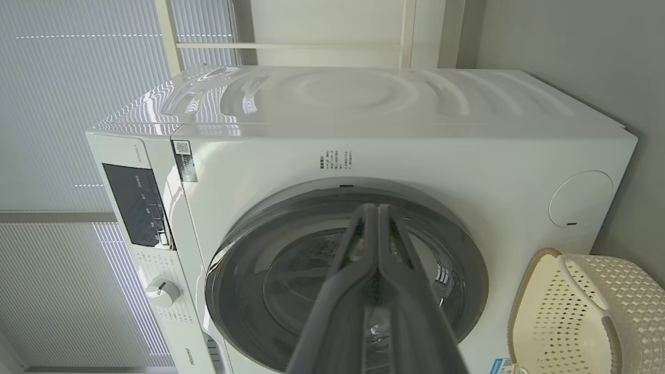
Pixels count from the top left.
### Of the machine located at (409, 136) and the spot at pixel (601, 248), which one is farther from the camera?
the spot at pixel (601, 248)

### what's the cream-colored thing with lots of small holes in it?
It's a plastic basket, probably for laundry.

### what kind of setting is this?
It looks like a home laundry area next to a window with blinds.

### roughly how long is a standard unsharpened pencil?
About 19 cm

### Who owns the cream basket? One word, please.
Unknown

